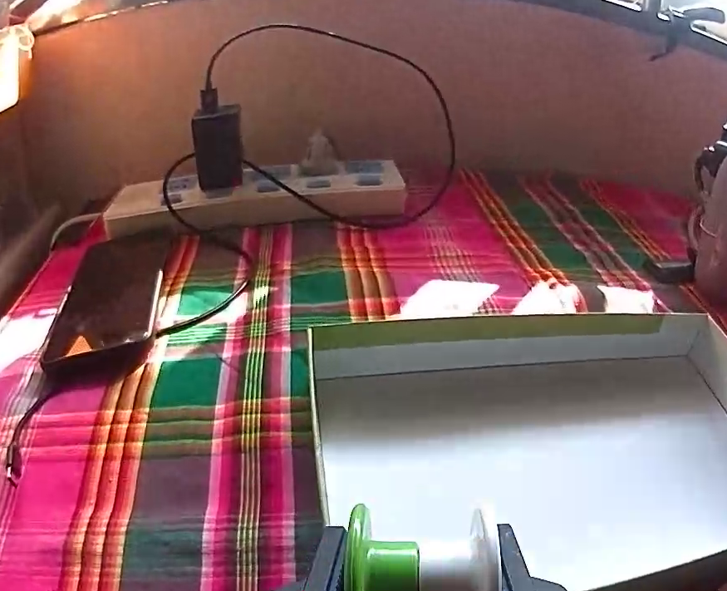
the spool at (420, 576) z distance from camera (inches)	3.5
the spot at pixel (210, 182) observed depth (inches)	16.5
the spot at pixel (527, 76) observed depth (inches)	19.2
camera depth of the spot at pixel (643, 502) (inches)	7.8
the spot at pixel (45, 585) observed depth (inches)	6.4
lens-to-spot at pixel (536, 158) distance (inches)	21.2
farther one between the spot at pixel (228, 322) and the spot at pixel (475, 495)	spot at pixel (228, 322)
